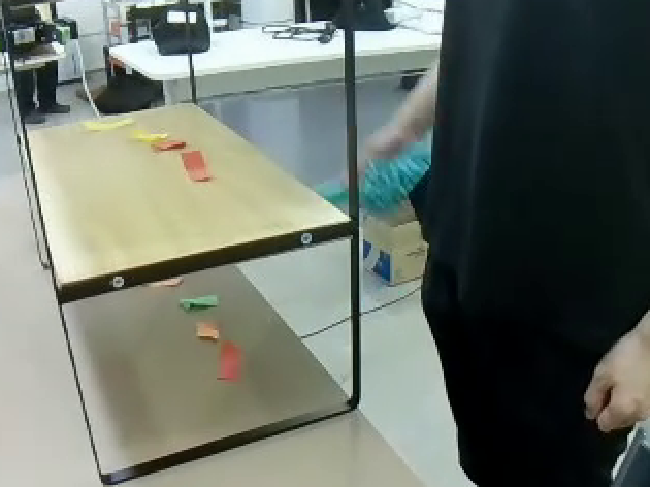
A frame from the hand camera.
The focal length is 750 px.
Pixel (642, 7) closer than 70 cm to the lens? Yes
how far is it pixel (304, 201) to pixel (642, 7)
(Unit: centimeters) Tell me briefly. Just about 33 cm.
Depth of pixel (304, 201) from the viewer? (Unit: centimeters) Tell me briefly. About 56 cm from the camera.
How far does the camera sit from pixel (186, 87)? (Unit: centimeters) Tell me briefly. Pixel (186, 87) sits about 223 cm away.
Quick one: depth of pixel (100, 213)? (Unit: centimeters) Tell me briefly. Looks like 54 cm.
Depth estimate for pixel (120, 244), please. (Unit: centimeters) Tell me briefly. About 49 cm.
